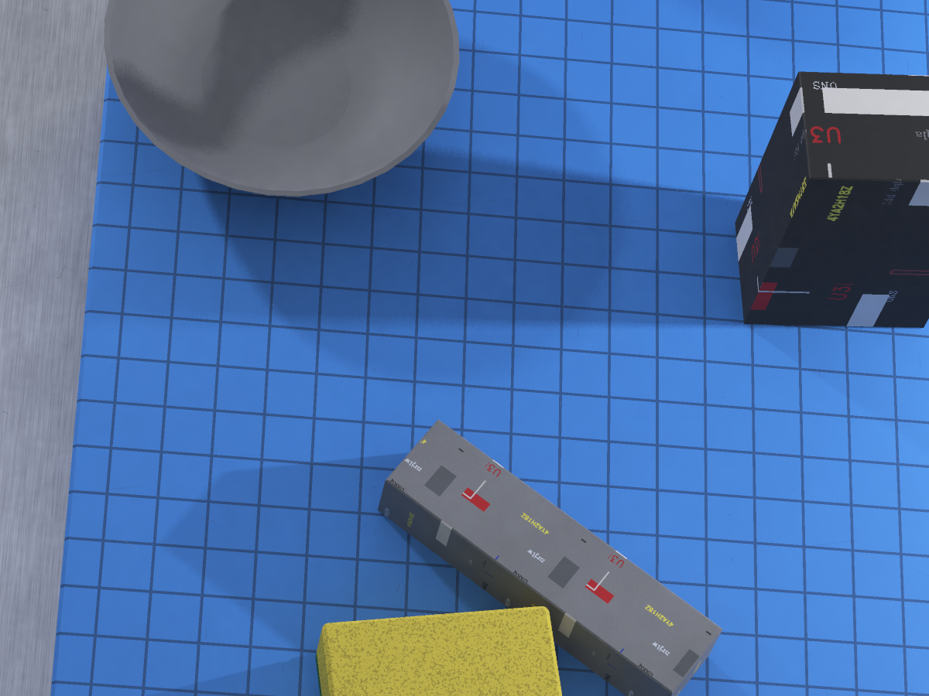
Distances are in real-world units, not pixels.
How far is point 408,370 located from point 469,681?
0.617 ft

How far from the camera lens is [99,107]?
8.609 feet

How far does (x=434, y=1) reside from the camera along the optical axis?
1.705m

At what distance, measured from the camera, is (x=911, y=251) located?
1.624m

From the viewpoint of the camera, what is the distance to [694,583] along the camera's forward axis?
5.319 feet

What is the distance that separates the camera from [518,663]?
1.548 m

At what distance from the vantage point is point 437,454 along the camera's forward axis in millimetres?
1593

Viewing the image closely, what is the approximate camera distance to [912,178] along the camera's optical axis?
1.559m

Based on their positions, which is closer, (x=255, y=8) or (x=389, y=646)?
(x=389, y=646)

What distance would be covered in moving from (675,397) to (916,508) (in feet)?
0.442

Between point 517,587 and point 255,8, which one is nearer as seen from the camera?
point 517,587

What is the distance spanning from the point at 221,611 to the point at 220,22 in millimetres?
334

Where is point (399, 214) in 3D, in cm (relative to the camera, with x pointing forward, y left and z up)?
(169.3, 3.4, 7.0)

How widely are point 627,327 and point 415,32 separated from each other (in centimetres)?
19.4

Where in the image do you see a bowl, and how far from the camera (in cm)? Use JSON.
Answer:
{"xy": [284, 85], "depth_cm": 171.5}

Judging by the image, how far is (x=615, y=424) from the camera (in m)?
1.655

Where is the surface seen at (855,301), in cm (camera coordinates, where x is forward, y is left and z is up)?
(167.2, -20.1, 2.4)
